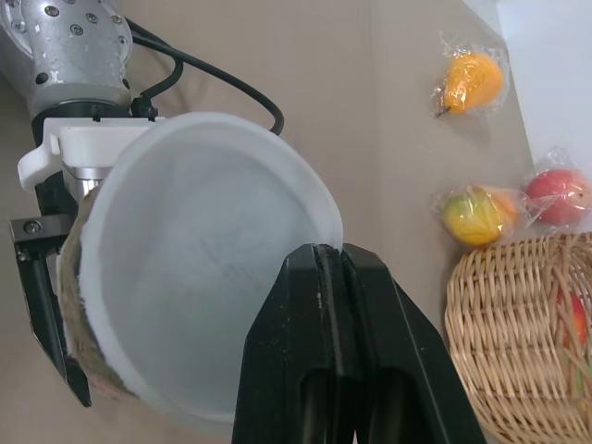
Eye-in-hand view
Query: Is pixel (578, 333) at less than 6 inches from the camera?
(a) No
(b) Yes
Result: (a) No
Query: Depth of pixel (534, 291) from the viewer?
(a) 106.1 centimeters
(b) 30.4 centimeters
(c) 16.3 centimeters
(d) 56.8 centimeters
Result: (b) 30.4 centimeters
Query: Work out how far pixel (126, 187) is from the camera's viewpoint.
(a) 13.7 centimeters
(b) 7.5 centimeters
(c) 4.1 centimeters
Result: (b) 7.5 centimeters
